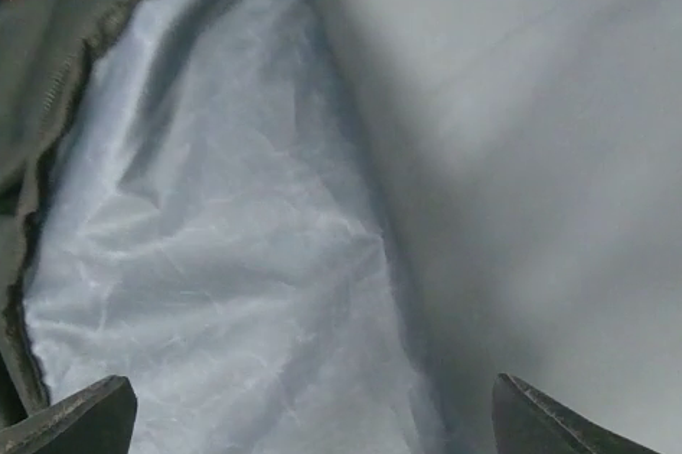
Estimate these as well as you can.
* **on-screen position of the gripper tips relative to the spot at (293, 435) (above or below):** above
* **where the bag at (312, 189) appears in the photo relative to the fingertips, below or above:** above
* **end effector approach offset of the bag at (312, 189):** 2.9 inches
